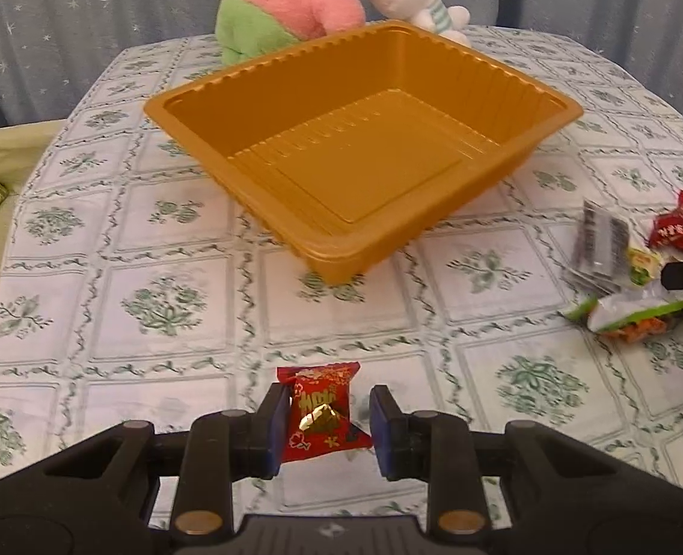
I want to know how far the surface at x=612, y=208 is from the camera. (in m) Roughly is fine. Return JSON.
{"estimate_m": 0.32}
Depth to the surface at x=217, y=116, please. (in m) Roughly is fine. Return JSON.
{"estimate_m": 0.32}
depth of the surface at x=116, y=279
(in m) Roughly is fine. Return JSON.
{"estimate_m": 0.26}
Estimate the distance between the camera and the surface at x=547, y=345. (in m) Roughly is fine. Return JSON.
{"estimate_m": 0.23}
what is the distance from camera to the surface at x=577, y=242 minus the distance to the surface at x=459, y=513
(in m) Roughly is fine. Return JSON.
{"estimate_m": 0.22}
